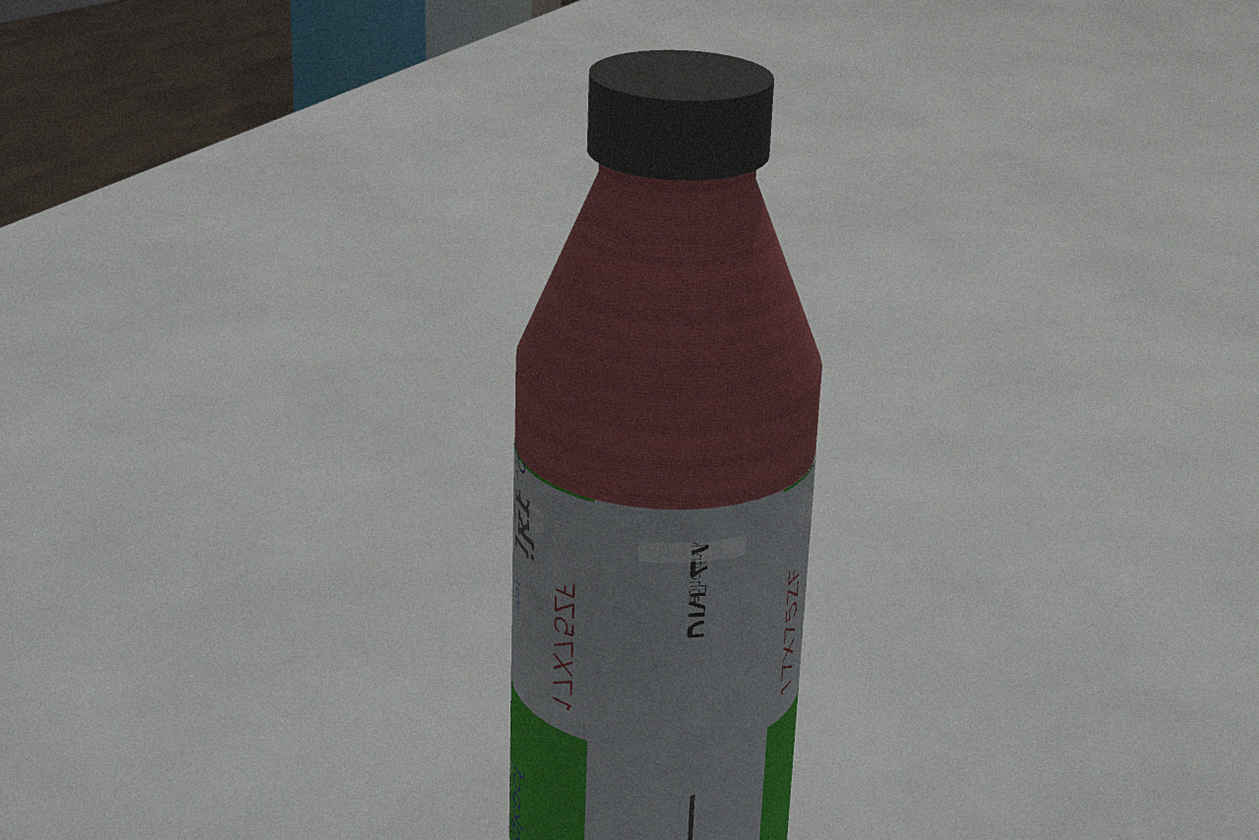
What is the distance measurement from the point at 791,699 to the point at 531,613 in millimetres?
50

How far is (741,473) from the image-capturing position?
362 millimetres

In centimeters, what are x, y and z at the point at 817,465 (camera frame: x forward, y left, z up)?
(60.4, -5.1, -1.2)

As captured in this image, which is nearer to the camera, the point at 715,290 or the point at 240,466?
the point at 715,290

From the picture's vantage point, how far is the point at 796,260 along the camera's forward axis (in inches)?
29.54

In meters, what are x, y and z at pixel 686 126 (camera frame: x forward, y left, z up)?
(0.347, -0.009, 0.046)

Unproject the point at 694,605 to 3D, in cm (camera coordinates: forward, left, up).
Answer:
(37.0, -1.1, -3.1)

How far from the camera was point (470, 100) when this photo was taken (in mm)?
909

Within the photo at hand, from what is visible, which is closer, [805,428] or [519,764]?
[805,428]

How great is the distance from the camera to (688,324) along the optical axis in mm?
355

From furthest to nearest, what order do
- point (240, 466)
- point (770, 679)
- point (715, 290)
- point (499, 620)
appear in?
point (240, 466)
point (499, 620)
point (770, 679)
point (715, 290)

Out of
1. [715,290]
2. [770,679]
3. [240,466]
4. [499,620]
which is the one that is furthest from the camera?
[240,466]

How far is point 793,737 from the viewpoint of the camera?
40.3cm

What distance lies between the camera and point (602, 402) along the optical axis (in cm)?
35.7

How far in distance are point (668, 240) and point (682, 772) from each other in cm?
9.4

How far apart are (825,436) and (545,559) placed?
0.839ft

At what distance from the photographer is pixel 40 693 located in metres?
0.485

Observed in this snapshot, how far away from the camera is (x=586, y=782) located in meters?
0.387

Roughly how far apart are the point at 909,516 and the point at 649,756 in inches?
8.29

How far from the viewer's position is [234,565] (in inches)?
21.32

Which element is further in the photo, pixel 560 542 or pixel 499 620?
pixel 499 620

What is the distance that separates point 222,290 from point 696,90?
15.09 inches

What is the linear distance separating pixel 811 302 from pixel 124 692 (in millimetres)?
301
